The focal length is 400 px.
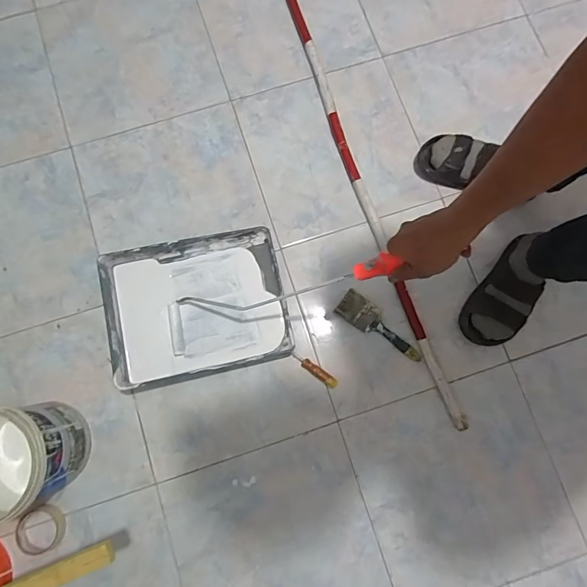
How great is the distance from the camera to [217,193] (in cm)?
91.8

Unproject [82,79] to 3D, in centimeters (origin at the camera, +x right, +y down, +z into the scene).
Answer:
(-50.6, -51.4, 96.3)

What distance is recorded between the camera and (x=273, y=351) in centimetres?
81.8

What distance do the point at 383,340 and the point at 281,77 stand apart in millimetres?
669

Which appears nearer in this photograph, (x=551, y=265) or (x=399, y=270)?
(x=399, y=270)

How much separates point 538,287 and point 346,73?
0.654 meters

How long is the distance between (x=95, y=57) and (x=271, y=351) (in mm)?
825

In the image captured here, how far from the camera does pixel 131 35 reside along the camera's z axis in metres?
0.983

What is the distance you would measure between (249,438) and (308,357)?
0.205m

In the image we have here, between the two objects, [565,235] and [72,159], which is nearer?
[565,235]

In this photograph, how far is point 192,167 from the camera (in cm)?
92.4

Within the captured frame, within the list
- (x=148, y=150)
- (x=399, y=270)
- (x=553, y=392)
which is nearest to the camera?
(x=399, y=270)

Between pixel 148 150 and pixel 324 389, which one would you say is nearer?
pixel 324 389

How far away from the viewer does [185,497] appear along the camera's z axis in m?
0.802

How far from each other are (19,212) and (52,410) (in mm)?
459

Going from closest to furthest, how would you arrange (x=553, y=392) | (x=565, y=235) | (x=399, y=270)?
(x=399, y=270) → (x=565, y=235) → (x=553, y=392)

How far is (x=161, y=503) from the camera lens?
80.1cm

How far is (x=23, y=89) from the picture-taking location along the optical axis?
964 mm

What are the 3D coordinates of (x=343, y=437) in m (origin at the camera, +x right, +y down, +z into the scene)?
(0.102, 0.297, 0.828)

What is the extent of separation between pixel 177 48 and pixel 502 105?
79.8 cm

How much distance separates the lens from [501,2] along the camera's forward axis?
1.011 metres

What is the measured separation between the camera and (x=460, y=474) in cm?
80.7

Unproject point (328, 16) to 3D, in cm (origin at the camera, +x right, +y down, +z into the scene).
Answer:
(8.7, -69.4, 100.7)
